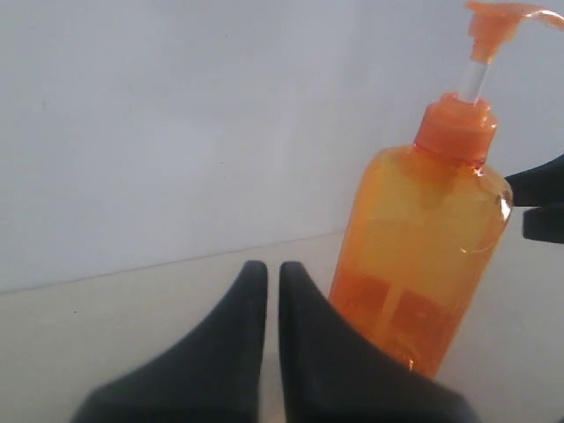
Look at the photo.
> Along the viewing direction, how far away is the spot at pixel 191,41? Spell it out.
Thirty-four centimetres.
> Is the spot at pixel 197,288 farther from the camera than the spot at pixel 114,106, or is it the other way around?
The spot at pixel 197,288.
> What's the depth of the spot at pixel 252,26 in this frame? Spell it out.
Thirty-five centimetres.
